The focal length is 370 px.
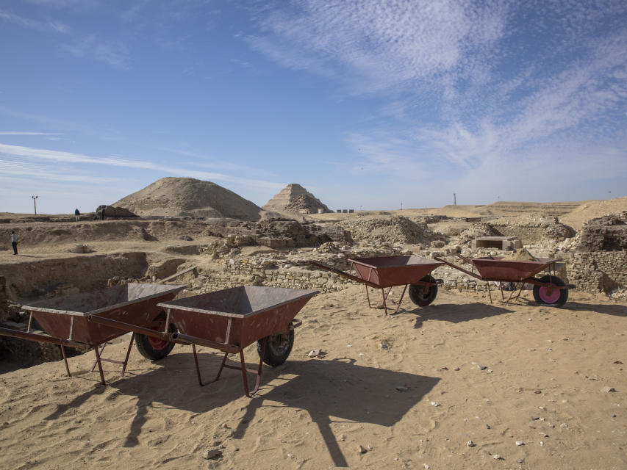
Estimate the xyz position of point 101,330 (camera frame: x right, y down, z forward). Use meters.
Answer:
(-2.16, 0.98, 3.88)

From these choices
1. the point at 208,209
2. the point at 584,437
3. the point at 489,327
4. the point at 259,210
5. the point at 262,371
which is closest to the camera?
the point at 584,437

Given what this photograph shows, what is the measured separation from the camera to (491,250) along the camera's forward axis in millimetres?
12294

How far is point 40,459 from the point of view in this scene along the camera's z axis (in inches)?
109

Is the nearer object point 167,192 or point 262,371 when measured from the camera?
point 262,371

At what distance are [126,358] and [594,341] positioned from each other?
562 centimetres

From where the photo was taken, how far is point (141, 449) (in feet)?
9.44

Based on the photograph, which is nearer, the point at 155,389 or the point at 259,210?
the point at 155,389

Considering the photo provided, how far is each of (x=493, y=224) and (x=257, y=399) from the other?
21630mm

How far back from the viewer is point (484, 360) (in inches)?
165

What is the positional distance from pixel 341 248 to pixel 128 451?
9743 millimetres

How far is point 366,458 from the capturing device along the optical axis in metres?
2.60

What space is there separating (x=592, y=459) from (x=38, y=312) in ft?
16.3

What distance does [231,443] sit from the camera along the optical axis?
2.88m

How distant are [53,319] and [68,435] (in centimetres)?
129

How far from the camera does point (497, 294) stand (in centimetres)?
730

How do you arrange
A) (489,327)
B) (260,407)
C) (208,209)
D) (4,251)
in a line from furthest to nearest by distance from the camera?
(208,209) > (4,251) > (489,327) > (260,407)

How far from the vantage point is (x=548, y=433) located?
8.98 feet

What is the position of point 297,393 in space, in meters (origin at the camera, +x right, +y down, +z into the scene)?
(-0.15, 1.54, 3.63)

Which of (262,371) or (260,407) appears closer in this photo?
(260,407)

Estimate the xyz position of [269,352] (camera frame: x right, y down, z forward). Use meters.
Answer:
(-0.49, 1.30, 4.14)

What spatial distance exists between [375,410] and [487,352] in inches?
77.9

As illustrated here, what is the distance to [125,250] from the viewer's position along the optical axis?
60.1ft
